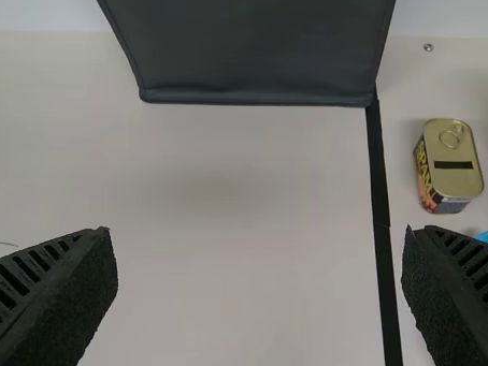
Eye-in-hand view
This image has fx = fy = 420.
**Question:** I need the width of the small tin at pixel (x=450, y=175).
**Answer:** 64 millimetres.

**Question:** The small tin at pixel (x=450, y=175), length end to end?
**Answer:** 109 millimetres.

